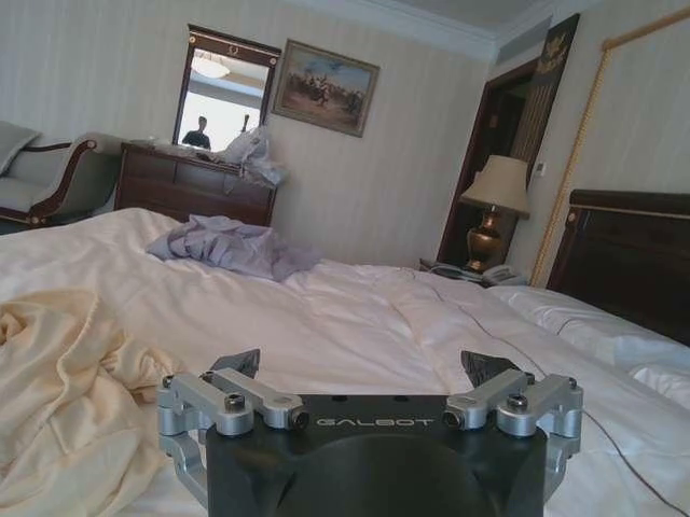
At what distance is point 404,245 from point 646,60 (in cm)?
228.8

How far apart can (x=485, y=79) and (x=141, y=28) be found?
2.910 meters

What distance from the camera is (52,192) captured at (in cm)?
281.7

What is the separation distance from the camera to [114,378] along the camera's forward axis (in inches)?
19.32

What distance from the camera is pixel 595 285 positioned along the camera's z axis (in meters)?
1.915

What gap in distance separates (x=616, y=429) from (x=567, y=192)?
1.954 m

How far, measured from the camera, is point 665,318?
1547 millimetres

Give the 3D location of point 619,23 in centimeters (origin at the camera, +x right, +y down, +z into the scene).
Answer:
(144.9, -124.1, 219.1)

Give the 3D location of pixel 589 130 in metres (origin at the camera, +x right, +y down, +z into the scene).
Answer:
(1.320, -0.694, 2.236)

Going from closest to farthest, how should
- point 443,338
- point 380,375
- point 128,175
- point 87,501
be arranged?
point 87,501
point 380,375
point 443,338
point 128,175

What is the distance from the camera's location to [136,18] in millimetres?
3334

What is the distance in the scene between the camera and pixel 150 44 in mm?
3382

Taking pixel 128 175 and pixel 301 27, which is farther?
pixel 301 27

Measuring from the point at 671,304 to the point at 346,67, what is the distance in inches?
116.50

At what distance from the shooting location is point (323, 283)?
4.514 feet

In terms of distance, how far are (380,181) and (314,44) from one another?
1.270 metres

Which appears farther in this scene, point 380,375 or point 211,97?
point 211,97

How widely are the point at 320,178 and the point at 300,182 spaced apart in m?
0.185

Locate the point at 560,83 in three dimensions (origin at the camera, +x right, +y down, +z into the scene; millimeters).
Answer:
(1352, -1098, 2593)

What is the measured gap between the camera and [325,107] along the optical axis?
3.616 m

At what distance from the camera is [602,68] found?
7.360 feet

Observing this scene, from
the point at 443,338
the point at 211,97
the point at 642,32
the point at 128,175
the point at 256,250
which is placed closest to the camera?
the point at 443,338

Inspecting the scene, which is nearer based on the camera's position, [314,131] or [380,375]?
[380,375]
